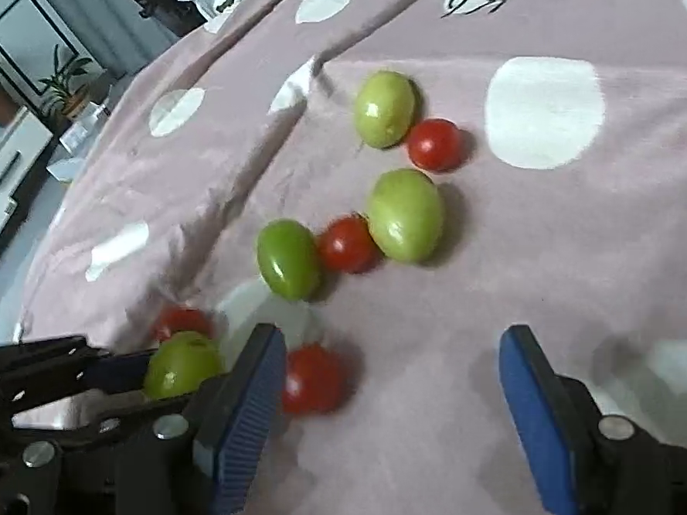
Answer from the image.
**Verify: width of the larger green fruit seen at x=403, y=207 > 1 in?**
Yep

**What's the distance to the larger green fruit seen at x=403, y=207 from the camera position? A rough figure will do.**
It's roughly 0.21 m from the lens.

